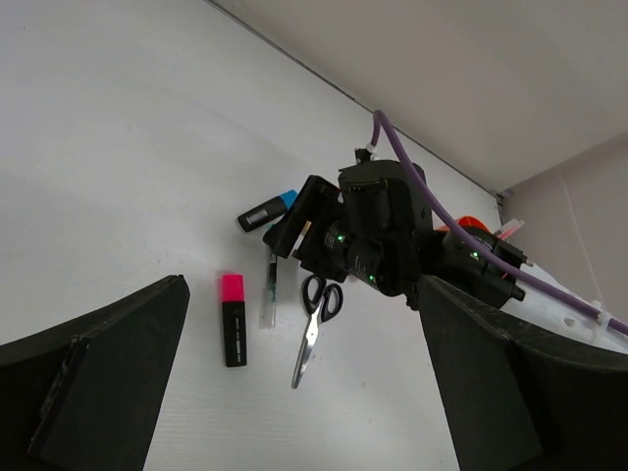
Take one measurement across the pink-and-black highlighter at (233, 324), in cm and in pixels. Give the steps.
Real size ≈ 10.4 cm
Opposite edges: (231, 273), (236, 366)
Size in pixels = √((236 − 231)² + (366 − 273)²) = 93 px
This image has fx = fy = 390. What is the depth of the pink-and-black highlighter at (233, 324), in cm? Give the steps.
Distance from the camera = focal length × real size ÷ size in pixels = 390 × 10.4 ÷ 93 = 43.6 cm
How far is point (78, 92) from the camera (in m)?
0.432
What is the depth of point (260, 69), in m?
0.635
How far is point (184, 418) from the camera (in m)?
0.377
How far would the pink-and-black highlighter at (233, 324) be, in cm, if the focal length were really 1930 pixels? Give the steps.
Distance from the camera = focal length × real size ÷ size in pixels = 1930 × 10.4 ÷ 93 = 215.8 cm
